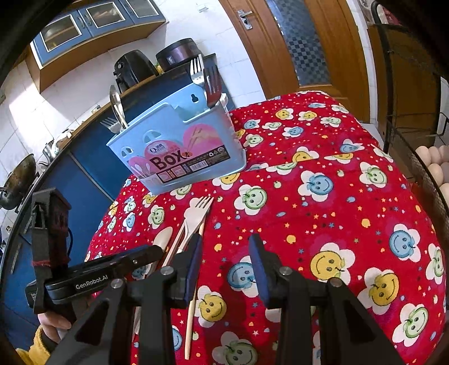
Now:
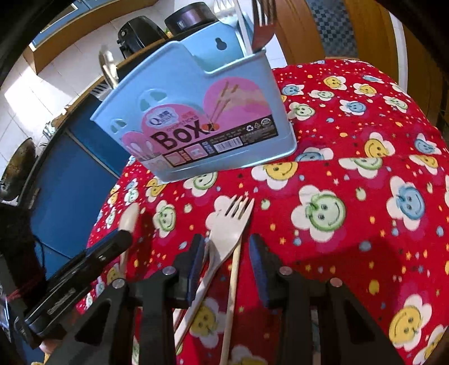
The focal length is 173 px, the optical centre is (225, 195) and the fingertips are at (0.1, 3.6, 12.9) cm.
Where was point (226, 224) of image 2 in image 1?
[195, 212]
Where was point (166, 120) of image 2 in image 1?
[160, 149]
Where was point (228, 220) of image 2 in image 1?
[196, 210]
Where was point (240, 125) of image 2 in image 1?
[205, 152]
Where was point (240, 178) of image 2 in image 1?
[205, 186]
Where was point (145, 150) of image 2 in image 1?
[144, 170]
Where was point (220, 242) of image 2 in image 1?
[191, 224]
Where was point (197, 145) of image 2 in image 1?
[179, 167]
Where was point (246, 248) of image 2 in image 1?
[207, 225]
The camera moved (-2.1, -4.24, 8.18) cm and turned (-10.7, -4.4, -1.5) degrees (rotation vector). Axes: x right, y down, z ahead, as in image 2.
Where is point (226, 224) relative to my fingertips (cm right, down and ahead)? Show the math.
Match in image 1: (195, 212)
Lens distortion: small
Without the rotation = (195, 212) rotated by (10.7, 4.4, 1.5) degrees = (209, 179)
Disparity in y = 179 - 224 = -45 px
Pixels from centre = 179 - 195 = -16 px
Depth = (focal length * move down - pixels from centre * move ahead) / disparity = (173 * (-4.24) - (-16) * 8.18) / (-45) = (-733.52 - (-130.88)) / (-45) = -602.64 / (-45) = 13.4 cm
Right of the camera = (x - centre x) * depth / focal length = (226 - 225) * 13.4 / 173 = 0.1 cm
Down from the camera = (y - centre y) * depth / focal length = (224 - 195) * 13.4 / 173 = 2.2 cm
Offset = (right, down, depth) - fingertips = (0.1, 2.2, 13.4) - (0.1, 3.6, 12.9) = (0.0, -1.4, 0.5) cm
Between the fingers? maybe
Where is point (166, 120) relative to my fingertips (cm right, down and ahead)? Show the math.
Match in image 1: (160, 149)
Lens distortion: too large to triangulate
Estimated depth ~ 13.2 cm
Right of the camera ~ -5.0 cm
Down from the camera ~ -6.4 cm
Offset = (right, down, depth) - fingertips = (-5.0, -6.4, 13.2) - (0.1, 3.6, 12.9) = (-5.1, -10.0, 0.3) cm
Between the fingers? no
